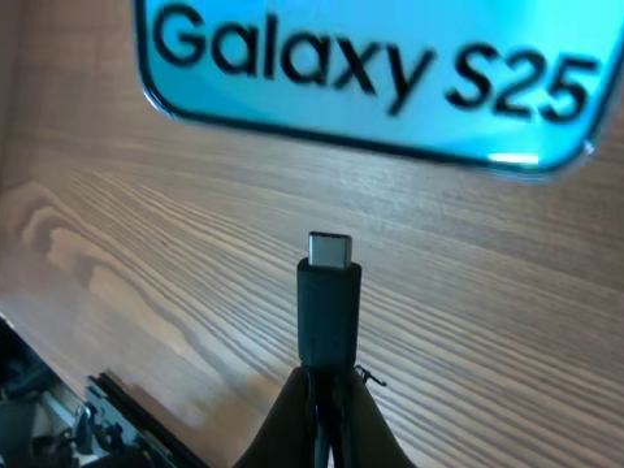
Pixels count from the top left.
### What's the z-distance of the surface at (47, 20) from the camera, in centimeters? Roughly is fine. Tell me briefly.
From the lens, the surface at (47, 20) is about 63 cm away.

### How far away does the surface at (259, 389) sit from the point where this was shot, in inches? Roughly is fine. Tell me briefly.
The surface at (259, 389) appears at a camera distance of 14 in.

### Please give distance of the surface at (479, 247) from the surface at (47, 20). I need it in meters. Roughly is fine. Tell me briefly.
The distance from the surface at (479, 247) to the surface at (47, 20) is 0.70 m.

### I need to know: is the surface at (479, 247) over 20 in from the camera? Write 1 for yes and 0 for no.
0

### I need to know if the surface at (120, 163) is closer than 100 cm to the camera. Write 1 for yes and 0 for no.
1

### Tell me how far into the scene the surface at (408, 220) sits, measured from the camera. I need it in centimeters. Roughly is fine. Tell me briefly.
The estimated depth of the surface at (408, 220) from the camera is 29 cm.

